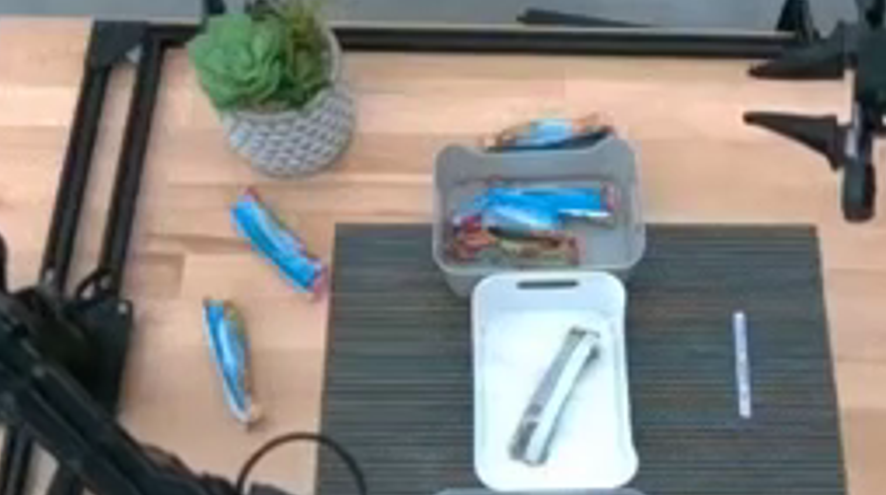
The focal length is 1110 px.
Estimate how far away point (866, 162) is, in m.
0.784
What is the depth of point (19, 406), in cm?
66.7
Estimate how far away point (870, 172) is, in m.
0.784
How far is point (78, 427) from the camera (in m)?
0.687
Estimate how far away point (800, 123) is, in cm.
82.3
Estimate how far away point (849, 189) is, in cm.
78.2
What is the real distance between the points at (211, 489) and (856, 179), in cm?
49.1
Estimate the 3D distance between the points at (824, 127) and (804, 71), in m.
0.063
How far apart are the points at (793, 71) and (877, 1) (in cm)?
7.9
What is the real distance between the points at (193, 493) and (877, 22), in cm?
58.6
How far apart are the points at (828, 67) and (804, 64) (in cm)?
2.1
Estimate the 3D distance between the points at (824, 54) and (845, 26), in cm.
2.5
